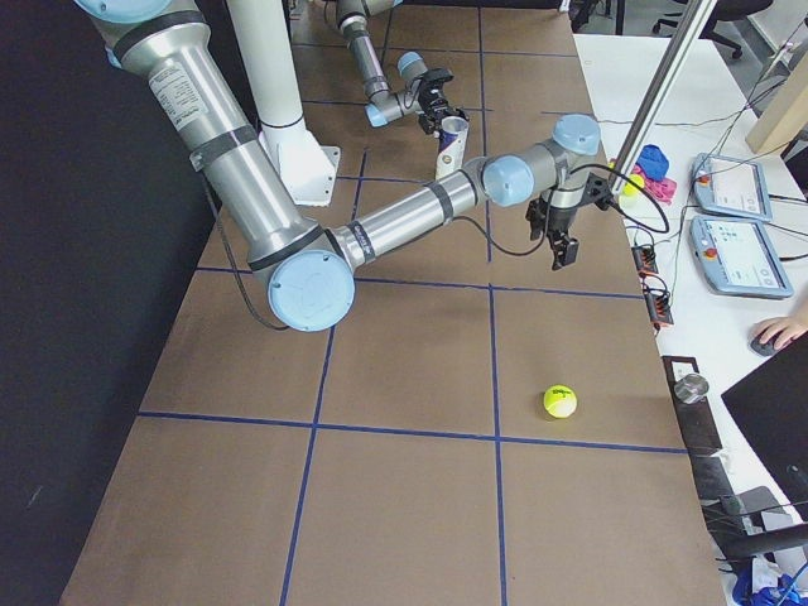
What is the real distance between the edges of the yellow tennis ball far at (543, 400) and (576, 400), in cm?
6.8
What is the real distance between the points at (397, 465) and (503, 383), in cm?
30.6
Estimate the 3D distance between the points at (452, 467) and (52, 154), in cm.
95.5
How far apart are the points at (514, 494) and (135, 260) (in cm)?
102.0
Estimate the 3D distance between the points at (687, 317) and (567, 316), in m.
0.395
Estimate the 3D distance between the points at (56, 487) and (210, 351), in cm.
39.1
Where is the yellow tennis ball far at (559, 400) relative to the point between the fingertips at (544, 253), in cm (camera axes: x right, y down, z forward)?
2.8, 31.7, -1.3
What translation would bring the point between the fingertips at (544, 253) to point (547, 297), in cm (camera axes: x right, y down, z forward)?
7.0, 9.6, 20.8
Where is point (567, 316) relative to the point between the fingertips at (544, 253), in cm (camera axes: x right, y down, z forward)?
11.1, 14.5, 17.5
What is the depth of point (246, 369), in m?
1.103
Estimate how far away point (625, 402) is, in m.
1.054
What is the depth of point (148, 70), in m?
0.553
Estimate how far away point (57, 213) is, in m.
0.848
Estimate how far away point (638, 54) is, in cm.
210.8
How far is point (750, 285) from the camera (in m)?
1.324
